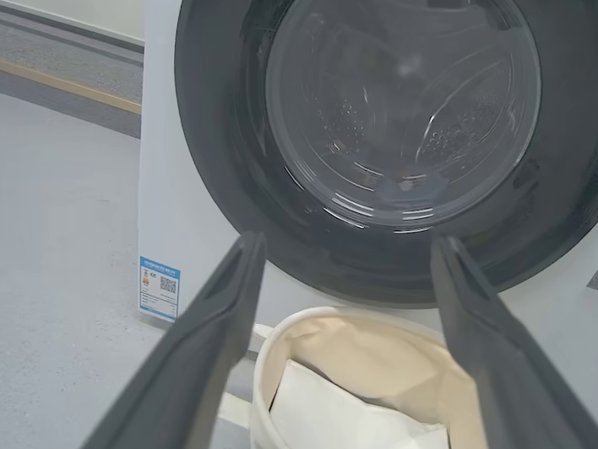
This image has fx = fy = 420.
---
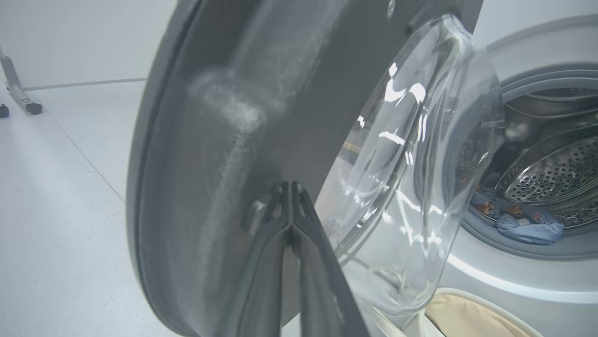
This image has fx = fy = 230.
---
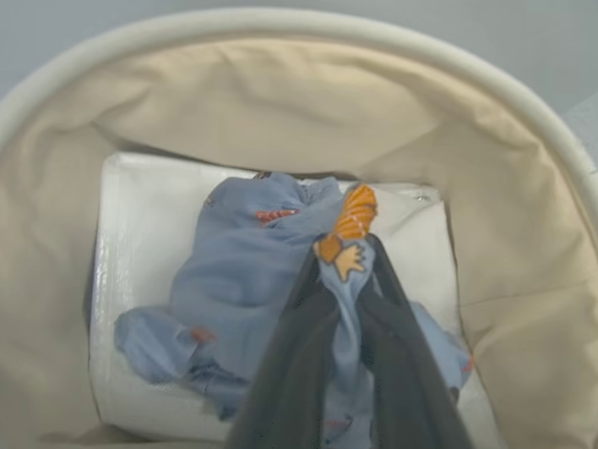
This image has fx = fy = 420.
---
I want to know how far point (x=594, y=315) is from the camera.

189 millimeters

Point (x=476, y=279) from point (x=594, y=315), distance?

84 millimeters

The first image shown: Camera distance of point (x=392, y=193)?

524 millimeters

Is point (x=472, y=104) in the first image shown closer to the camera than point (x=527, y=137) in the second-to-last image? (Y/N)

Y

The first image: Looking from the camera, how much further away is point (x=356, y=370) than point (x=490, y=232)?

147 millimeters

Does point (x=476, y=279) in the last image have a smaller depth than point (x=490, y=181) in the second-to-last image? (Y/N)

Y

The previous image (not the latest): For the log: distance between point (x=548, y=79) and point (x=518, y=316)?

465 millimeters

